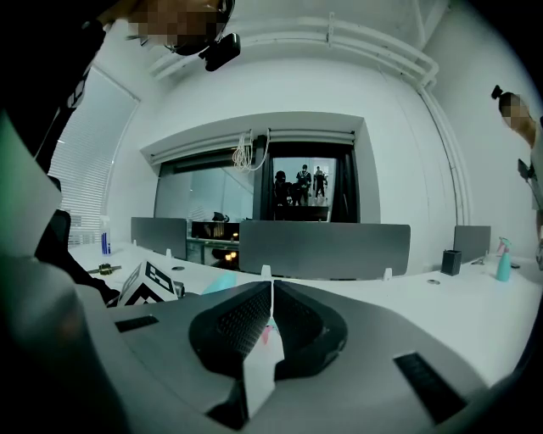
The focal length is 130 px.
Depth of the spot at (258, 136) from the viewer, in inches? about 39.5 inches
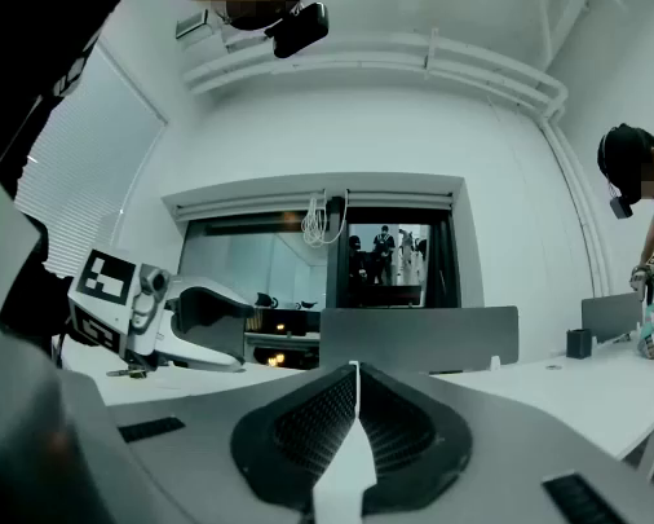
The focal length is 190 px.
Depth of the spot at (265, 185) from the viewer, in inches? about 48.5 inches
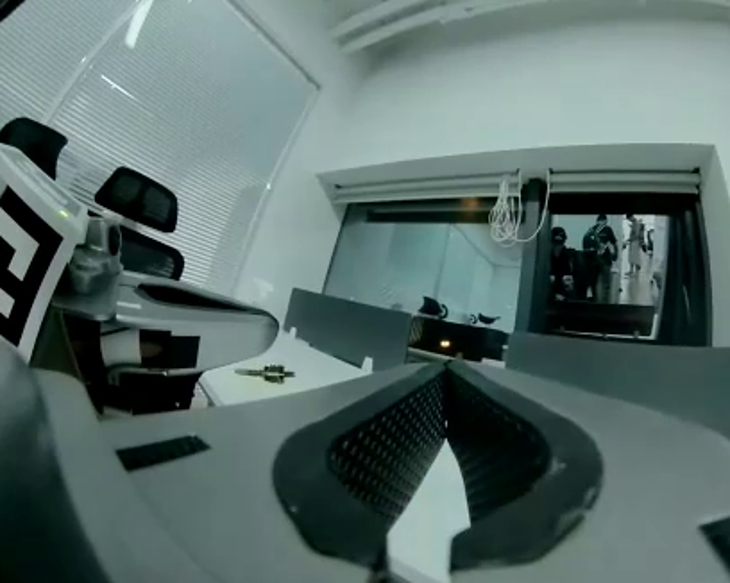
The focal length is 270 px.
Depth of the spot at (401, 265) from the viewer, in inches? about 68.9 inches
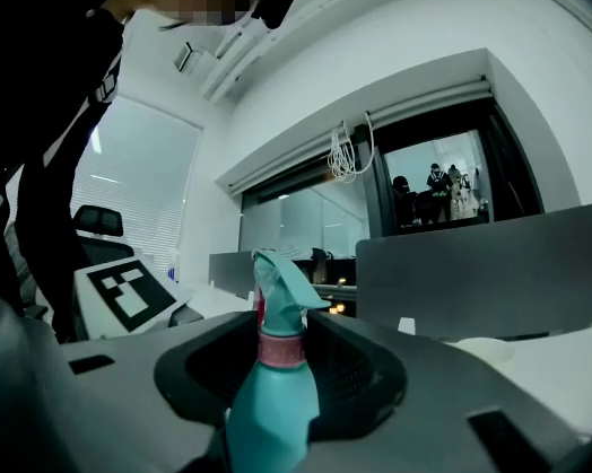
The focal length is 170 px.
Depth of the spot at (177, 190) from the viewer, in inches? about 52.0 inches
